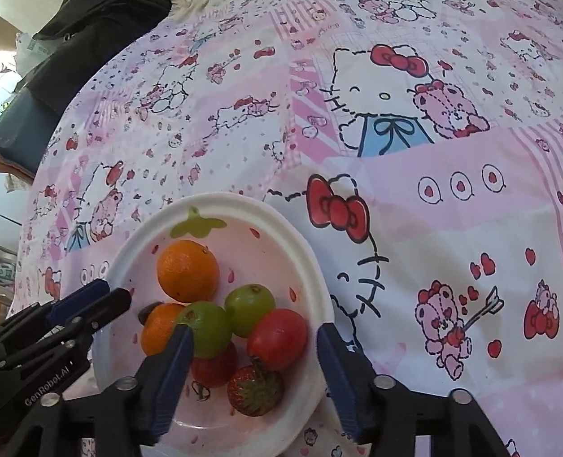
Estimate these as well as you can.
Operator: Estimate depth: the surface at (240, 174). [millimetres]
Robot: 205 mm
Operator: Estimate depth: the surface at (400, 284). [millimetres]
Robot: 138 mm
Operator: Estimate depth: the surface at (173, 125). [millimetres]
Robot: 282 mm
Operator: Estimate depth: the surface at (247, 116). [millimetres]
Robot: 238 mm
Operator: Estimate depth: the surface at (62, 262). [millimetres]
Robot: 249 mm
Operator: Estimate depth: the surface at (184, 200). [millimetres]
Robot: 205 mm
